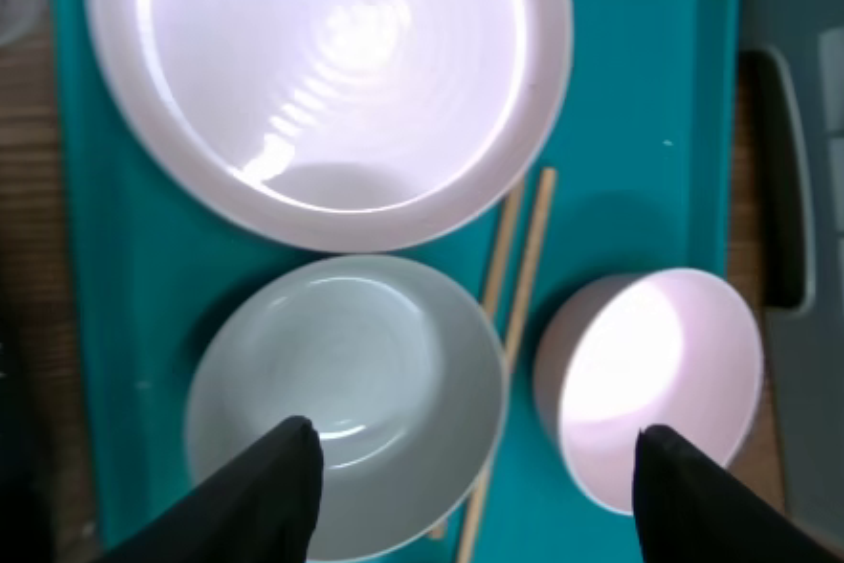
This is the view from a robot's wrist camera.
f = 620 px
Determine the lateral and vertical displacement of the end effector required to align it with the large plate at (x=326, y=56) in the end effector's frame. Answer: left 0.062m; up 0.024m
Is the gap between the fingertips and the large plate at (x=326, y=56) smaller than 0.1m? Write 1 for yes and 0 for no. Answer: 0
